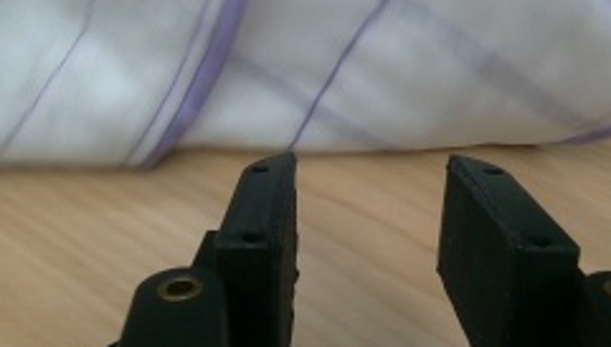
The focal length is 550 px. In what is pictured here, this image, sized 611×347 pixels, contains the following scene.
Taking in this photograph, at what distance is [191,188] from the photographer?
0.19m

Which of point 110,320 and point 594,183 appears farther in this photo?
point 594,183

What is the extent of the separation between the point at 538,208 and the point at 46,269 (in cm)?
14.9

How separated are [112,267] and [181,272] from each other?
0.368 feet

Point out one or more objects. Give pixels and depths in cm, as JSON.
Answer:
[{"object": "cloth", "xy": [389, 39], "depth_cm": 18.8}]

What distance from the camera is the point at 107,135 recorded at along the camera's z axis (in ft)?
0.61

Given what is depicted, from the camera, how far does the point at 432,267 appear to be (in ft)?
0.61

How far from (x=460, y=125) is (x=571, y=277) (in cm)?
13.6

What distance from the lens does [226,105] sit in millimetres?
196

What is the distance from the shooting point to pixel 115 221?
0.605 ft

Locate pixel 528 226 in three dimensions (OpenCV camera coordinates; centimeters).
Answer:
(3.1, 0.7, 7.5)

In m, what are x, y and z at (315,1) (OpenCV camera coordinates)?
(0.003, -0.058, 0.184)

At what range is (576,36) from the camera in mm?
180

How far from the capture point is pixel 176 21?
182 mm

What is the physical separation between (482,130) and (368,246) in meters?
0.06

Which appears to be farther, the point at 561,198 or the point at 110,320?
the point at 561,198

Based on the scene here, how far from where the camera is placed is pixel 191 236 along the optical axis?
0.18 metres

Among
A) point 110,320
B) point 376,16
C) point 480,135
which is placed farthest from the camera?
point 480,135
